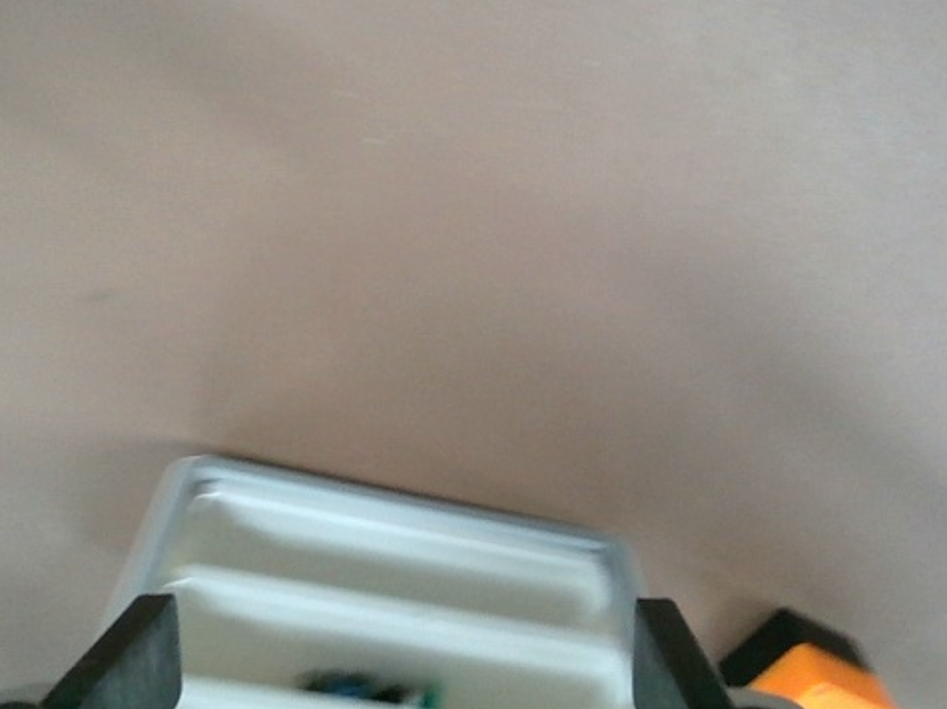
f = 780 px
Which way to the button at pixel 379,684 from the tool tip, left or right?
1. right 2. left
2. left
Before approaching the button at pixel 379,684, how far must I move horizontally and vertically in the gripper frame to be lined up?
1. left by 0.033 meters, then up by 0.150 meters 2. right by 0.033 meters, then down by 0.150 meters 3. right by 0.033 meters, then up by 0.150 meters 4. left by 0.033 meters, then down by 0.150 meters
4. left by 0.033 meters, then down by 0.150 meters
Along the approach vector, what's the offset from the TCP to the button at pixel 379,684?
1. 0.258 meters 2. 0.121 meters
1. 0.258 meters
